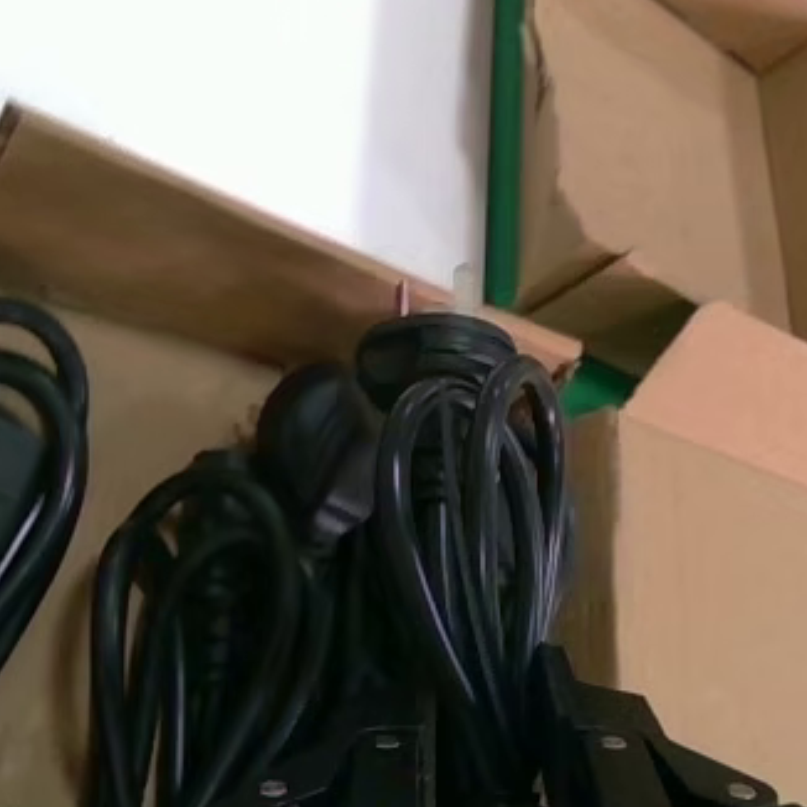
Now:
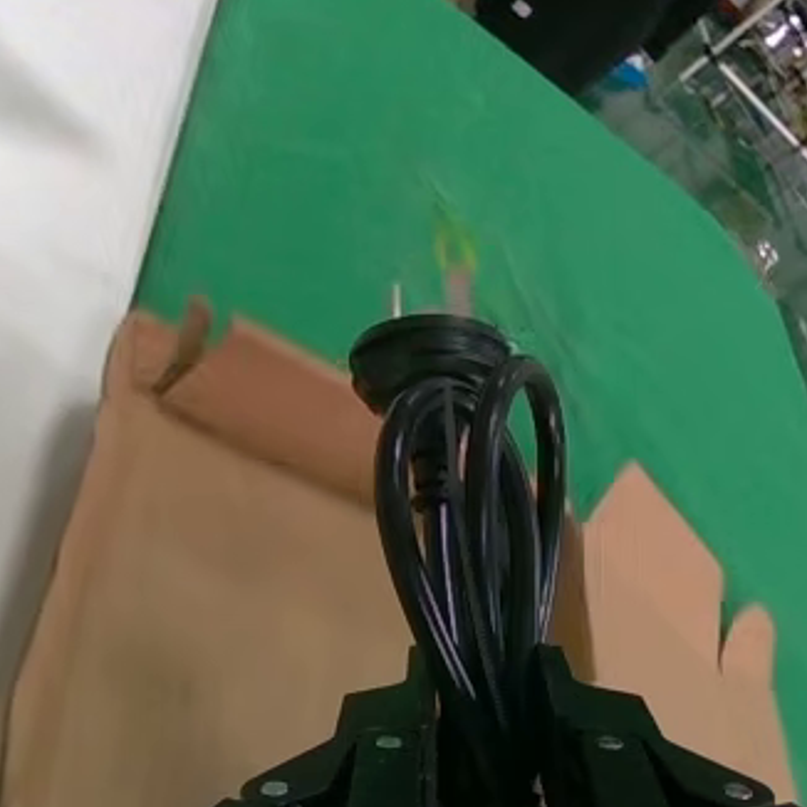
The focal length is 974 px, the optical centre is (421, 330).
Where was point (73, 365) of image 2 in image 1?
out of view
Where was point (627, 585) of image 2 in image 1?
out of view
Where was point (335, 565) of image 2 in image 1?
[661, 48]
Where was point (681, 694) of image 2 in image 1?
out of view
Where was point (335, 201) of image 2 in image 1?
out of view
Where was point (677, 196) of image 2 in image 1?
out of view
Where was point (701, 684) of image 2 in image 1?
out of view
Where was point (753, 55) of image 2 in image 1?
out of view
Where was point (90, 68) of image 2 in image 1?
out of view
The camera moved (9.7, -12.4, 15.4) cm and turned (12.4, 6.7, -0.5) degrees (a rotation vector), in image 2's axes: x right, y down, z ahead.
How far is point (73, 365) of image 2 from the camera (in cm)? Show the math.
In image 1: out of view, so can't triangulate
Depth by eye ≈ 35.1 cm
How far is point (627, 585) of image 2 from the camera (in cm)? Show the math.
In image 1: out of view, so can't triangulate
Depth by eye ≈ 43.2 cm
